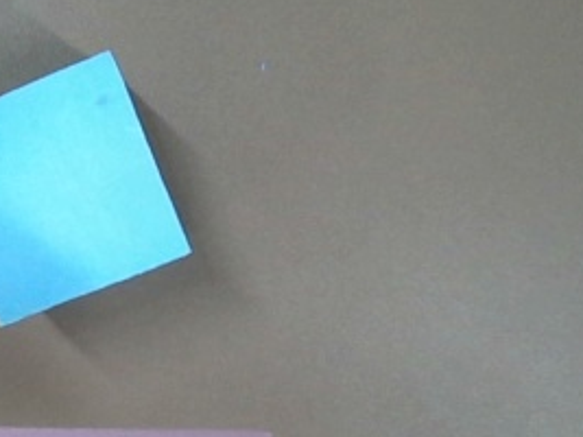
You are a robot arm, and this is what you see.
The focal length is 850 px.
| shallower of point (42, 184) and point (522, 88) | point (42, 184) |
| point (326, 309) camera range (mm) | 308 |
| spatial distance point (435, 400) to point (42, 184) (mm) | 165 |
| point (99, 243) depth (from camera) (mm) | 239 |
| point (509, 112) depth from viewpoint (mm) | 314 |
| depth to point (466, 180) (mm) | 313 |
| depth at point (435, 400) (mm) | 315 |
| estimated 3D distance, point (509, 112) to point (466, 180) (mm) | 27 |
